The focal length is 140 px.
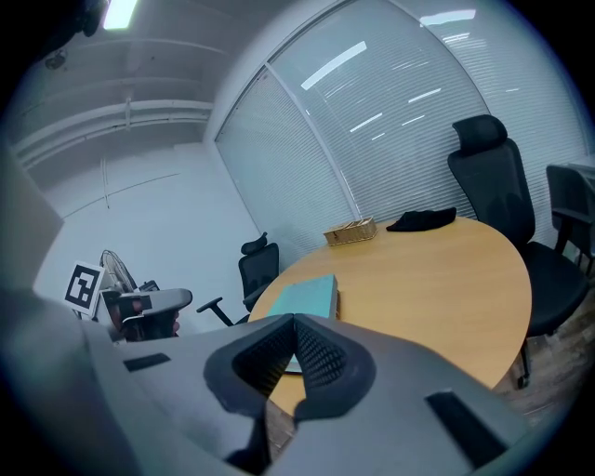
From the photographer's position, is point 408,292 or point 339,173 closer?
point 408,292

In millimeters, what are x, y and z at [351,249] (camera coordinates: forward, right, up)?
(665, 267, -38)

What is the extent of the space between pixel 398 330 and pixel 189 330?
1.528 meters

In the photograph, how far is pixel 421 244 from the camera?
0.397m

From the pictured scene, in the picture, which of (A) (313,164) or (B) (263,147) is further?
(B) (263,147)

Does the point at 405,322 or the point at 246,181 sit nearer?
the point at 405,322

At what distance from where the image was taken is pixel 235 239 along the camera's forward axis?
4.628 ft

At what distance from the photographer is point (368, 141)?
679 mm

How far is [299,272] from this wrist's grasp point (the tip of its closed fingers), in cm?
60.8

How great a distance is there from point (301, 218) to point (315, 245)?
26.3cm

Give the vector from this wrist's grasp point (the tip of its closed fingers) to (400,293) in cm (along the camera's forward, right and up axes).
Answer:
(17.6, 25.3, -7.0)

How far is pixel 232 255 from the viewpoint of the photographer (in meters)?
1.368

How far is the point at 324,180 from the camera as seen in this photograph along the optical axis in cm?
93.9

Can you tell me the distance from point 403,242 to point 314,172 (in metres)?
0.750

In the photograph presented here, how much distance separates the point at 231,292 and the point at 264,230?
729 mm

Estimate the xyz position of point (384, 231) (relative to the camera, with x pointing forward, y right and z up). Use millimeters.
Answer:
(667, 454, 53)

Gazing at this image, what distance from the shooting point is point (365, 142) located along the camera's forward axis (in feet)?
2.265

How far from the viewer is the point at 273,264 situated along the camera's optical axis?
45.29 inches

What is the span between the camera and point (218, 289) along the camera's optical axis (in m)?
1.219

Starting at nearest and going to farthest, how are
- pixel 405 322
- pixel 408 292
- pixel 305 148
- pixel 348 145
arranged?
1. pixel 405 322
2. pixel 408 292
3. pixel 348 145
4. pixel 305 148

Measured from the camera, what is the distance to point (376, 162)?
28.06 inches

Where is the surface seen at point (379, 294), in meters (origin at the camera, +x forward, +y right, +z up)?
(0.319, 0.210, -0.134)

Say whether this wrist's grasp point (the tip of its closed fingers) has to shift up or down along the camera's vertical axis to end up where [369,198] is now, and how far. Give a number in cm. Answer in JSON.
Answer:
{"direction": "up", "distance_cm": 33.4}

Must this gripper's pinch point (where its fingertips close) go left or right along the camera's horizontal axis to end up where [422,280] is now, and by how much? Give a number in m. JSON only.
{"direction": "right", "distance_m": 0.316}

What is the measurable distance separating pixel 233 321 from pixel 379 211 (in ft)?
5.198

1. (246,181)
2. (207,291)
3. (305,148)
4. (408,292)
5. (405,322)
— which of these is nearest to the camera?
(405,322)

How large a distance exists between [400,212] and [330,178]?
0.510 metres
